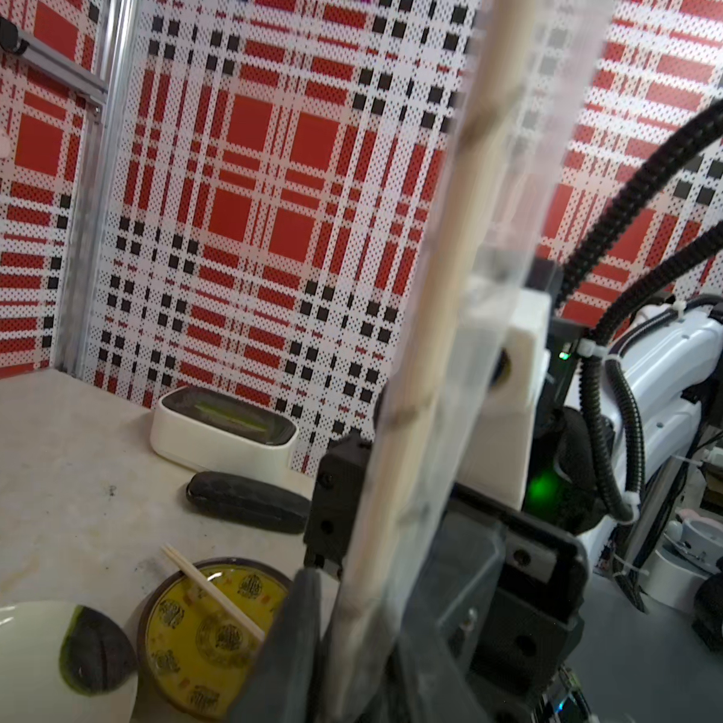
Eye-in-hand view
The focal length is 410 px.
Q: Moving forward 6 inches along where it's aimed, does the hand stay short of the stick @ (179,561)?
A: Yes.
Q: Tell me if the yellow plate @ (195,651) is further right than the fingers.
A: No.
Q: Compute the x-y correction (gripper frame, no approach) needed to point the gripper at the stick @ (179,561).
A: Left: 6 inches, then down: 10 inches.
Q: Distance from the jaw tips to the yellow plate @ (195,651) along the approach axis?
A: About 5 inches.
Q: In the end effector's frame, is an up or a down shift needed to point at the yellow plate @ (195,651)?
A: Down.
